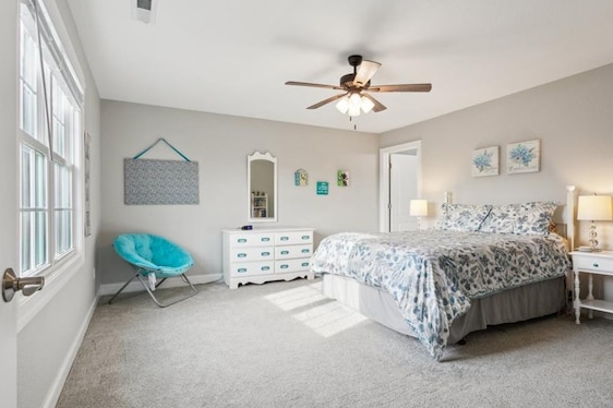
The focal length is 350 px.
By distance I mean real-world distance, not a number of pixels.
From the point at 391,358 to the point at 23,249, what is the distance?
231 cm

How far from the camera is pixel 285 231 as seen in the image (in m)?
4.98

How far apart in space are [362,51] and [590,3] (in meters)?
1.60

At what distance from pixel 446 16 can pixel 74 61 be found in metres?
2.65

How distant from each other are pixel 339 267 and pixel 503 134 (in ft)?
8.87

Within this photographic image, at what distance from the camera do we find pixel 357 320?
332cm

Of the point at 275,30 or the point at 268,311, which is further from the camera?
the point at 268,311

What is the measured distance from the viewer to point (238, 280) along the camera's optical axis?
4676 mm

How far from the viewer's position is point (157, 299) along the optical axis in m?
4.13

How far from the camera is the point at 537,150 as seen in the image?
3.95 meters

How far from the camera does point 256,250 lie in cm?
478

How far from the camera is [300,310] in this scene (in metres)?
3.67

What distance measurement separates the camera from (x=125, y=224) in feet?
14.9

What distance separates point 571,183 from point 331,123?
10.9 ft

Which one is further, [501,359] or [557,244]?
[557,244]

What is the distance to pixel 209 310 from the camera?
3696 millimetres

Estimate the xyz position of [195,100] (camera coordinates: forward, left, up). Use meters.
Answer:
(4.50, 1.41, 1.32)

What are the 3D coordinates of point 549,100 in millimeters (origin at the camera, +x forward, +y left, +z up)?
(3846, -2696, 1143)

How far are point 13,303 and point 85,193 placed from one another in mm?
2487

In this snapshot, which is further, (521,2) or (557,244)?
(557,244)

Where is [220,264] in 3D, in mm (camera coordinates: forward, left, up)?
(5080, 1237, -878)

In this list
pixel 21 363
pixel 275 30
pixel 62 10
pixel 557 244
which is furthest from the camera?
pixel 557 244

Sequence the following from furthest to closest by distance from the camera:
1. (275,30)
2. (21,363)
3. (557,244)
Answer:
(557,244), (275,30), (21,363)
